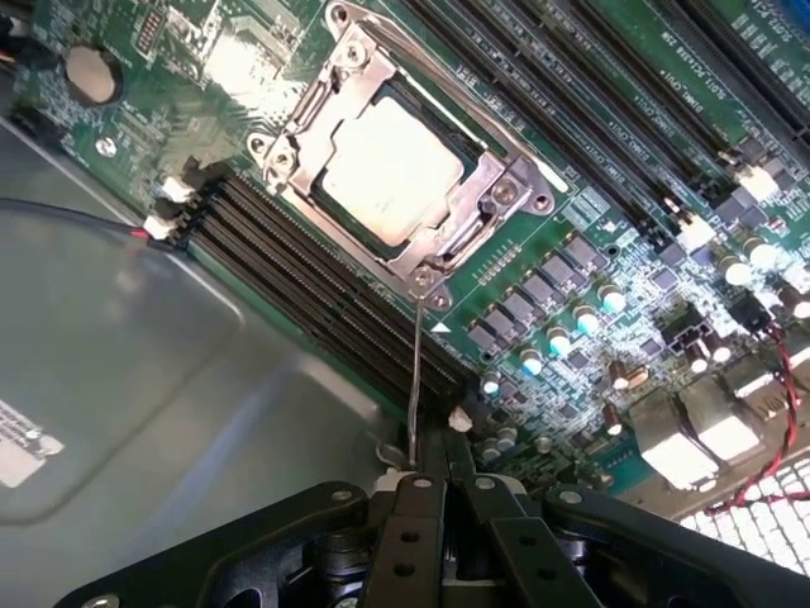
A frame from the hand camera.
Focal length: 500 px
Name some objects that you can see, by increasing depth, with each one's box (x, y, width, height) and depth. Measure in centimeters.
black memory slot: [652, 0, 158, 167], 14.7 cm
black memory slot: [499, 0, 205, 185], 15.7 cm
black memory slot: [554, 0, 184, 163], 15.9 cm
green motherboard: [16, 0, 794, 493], 16.3 cm
cylindrical capacitor: [743, 237, 35, 33], 16.8 cm
cylindrical capacitor: [777, 284, 33, 35], 17.1 cm
cylindrical capacitor: [718, 255, 34, 31], 17.2 cm
metal CPU socket: [247, 3, 306, 306], 17.9 cm
cylindrical capacitor: [702, 332, 30, 32], 18.4 cm
cylindrical capacitor: [685, 343, 24, 31], 18.5 cm
cylindrical capacitor: [597, 285, 29, 28], 18.7 cm
black cable: [0, 198, 177, 54], 18.7 cm
cylindrical capacitor: [573, 304, 26, 30], 19.1 cm
cylindrical capacitor: [547, 327, 25, 30], 19.7 cm
cylindrical capacitor: [608, 360, 21, 30], 20.2 cm
cylindrical capacitor: [520, 348, 23, 28], 20.4 cm
cylindrical capacitor: [602, 403, 21, 34], 20.8 cm
cylindrical capacitor: [481, 371, 20, 25], 21.4 cm
cylindrical capacitor: [496, 427, 22, 26], 22.8 cm
cylindrical capacitor: [481, 438, 20, 24], 23.3 cm

